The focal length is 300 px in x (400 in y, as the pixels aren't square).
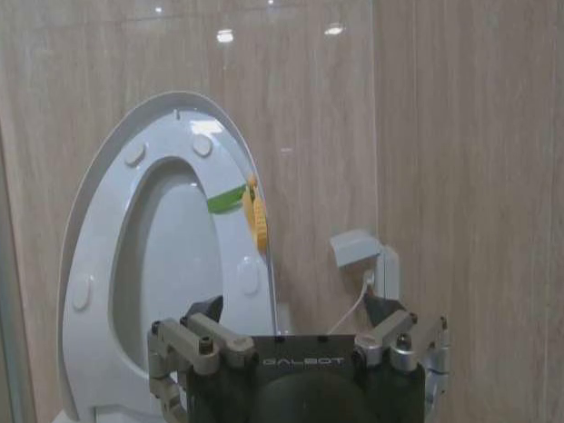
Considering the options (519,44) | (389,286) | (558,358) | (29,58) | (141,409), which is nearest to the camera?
(558,358)

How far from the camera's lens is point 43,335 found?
2.683 ft

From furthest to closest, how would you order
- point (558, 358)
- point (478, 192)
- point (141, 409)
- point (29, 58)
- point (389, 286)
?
point (29, 58) → point (389, 286) → point (141, 409) → point (478, 192) → point (558, 358)

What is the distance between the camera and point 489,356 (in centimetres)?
37.6

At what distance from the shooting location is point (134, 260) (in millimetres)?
543

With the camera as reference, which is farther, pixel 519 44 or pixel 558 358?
pixel 519 44

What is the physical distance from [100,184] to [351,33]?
0.653 metres

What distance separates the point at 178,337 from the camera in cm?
13.7

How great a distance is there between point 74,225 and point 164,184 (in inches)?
6.33

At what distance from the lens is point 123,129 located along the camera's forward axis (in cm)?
56.4

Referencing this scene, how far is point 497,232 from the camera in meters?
0.358

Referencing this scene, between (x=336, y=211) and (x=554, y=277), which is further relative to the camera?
(x=336, y=211)

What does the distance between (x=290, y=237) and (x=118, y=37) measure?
0.608 metres

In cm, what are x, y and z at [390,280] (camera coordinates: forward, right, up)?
(66.5, 24.7, -11.8)

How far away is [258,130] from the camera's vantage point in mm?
801

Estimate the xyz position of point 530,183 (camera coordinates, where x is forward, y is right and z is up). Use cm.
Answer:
(30.7, 26.2, 2.2)

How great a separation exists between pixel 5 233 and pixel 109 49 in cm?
47.4

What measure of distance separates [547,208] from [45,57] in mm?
1069

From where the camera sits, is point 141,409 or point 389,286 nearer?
point 141,409

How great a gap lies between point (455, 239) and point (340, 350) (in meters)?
0.396

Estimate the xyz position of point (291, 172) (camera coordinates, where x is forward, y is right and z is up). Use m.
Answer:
(0.808, 0.025, 0.079)

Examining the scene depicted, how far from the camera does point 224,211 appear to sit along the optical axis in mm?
506

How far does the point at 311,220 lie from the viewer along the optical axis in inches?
32.04
